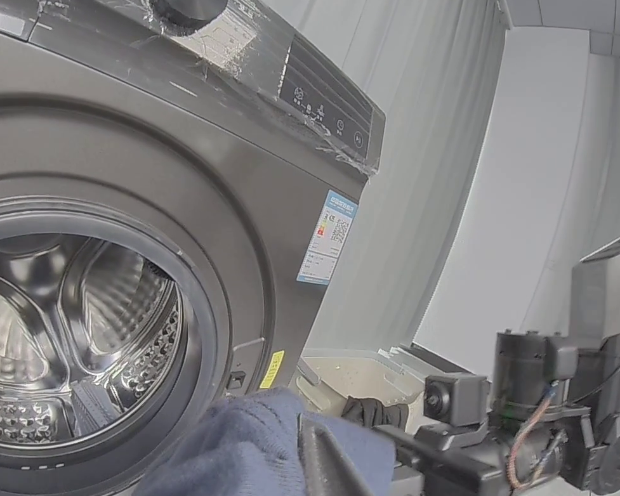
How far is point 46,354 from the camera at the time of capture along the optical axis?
0.43m

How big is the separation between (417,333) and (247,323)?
93.30 inches

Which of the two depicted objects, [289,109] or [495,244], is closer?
[289,109]

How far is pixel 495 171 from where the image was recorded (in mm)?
2295

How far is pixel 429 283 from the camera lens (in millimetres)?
2327

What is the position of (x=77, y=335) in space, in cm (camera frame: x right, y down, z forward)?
(-39.2, 15.1, 46.8)

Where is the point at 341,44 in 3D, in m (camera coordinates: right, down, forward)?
(0.117, -0.693, 1.014)

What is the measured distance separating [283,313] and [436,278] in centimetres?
224.3

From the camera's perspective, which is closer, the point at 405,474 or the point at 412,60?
the point at 405,474

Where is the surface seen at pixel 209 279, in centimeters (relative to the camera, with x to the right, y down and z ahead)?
(-9.3, 2.9, 29.7)

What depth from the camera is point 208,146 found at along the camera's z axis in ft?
0.80

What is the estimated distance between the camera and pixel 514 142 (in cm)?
223.5

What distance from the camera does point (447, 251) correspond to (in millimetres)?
2393

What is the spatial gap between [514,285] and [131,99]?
250.4cm

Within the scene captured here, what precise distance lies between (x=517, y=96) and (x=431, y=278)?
1.61 m

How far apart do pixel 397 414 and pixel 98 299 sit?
27.93 inches

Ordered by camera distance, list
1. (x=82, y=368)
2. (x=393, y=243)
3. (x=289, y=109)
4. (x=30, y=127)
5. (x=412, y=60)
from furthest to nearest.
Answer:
(x=393, y=243), (x=412, y=60), (x=82, y=368), (x=289, y=109), (x=30, y=127)

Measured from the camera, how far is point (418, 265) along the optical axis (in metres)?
2.06

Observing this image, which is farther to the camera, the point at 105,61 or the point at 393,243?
the point at 393,243

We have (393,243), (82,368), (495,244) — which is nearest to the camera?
(82,368)

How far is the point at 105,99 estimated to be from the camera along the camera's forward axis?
178 millimetres

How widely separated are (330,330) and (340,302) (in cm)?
15.6

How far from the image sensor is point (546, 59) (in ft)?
6.97
